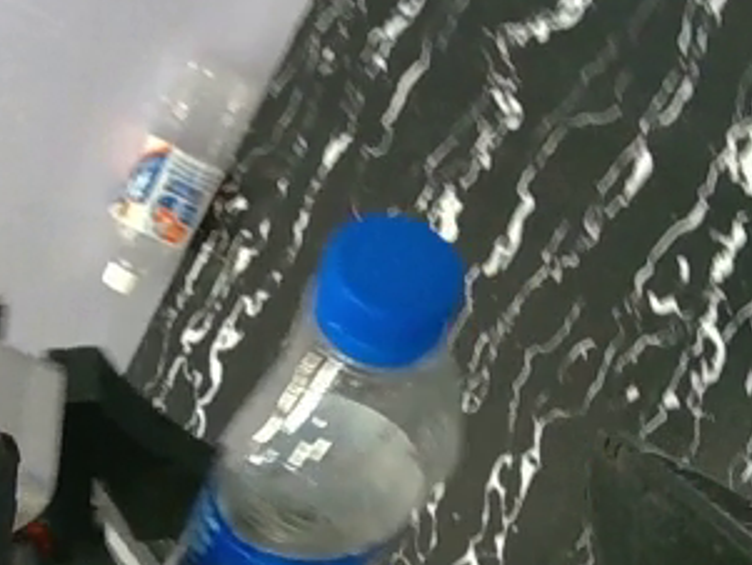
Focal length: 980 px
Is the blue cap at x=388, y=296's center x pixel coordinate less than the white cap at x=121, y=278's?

no

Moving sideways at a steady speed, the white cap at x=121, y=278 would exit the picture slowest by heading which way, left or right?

right

